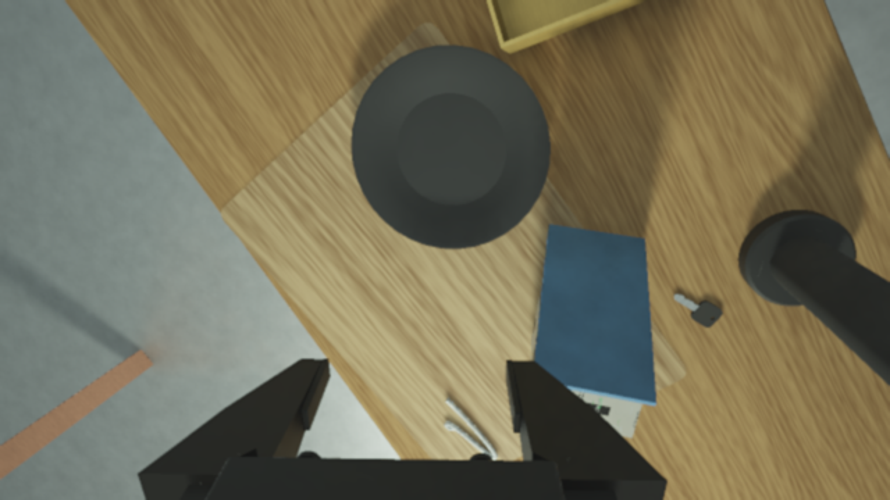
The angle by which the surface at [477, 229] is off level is 27 deg.
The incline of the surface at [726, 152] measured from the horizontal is 0 deg.
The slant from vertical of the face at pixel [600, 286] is 29 deg.
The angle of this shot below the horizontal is 68 deg.
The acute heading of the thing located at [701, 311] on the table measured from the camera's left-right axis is 30 deg.
